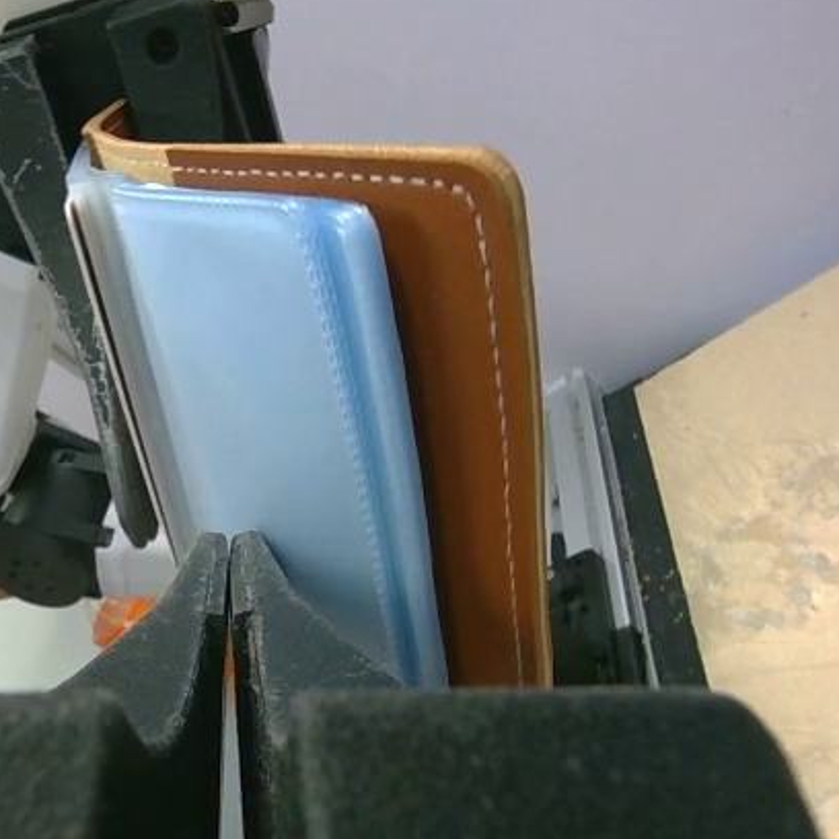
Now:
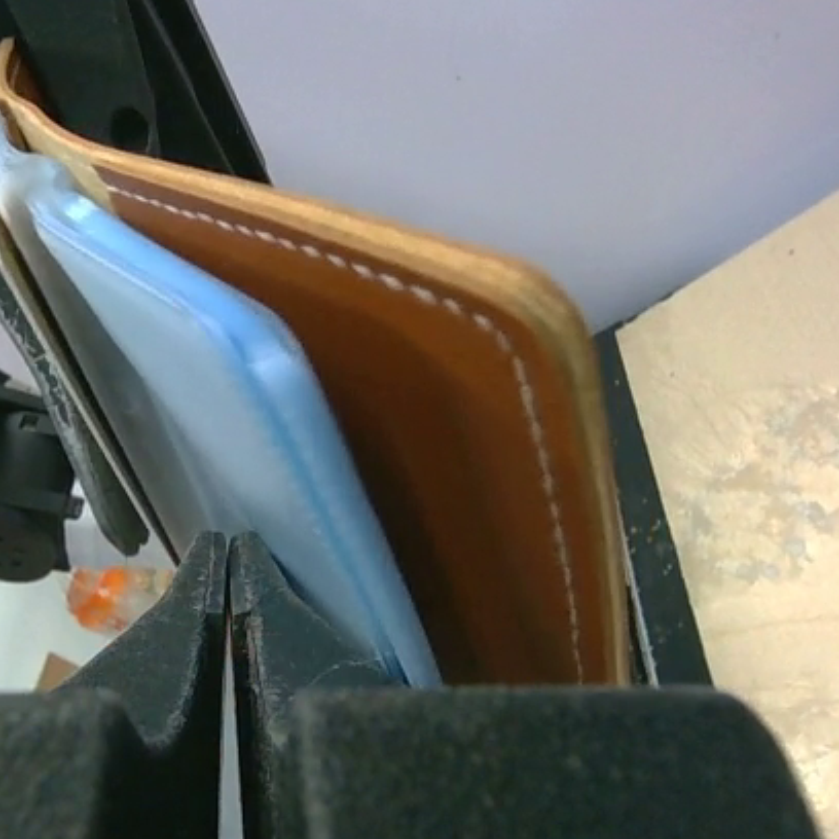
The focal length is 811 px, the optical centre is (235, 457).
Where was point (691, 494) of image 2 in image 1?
[703, 544]
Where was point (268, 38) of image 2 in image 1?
[306, 103]
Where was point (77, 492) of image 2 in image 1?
[108, 519]
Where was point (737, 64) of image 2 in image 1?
[749, 138]
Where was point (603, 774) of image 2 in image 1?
on the gripper
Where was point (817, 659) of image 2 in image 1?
[820, 705]
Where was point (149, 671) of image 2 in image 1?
on the gripper
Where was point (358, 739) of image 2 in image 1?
on the gripper
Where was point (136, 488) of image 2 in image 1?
moved
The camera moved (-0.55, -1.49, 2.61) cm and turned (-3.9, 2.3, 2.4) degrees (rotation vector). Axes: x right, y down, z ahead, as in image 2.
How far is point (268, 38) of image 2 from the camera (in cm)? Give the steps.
Match in image 1: (306, 103)
Lens distortion: small
Corrected for the turn = (306, 103) rotated by (3.9, -2.3, -2.4) degrees = (259, 34)
Disparity in x = 259 - 268 = -9 px, too small to triangulate
Estimated depth ≈ 54.5 cm
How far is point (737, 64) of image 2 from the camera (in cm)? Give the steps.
Match in image 1: (749, 138)
Lens distortion: too large to triangulate
Estimated depth ≈ 51.0 cm
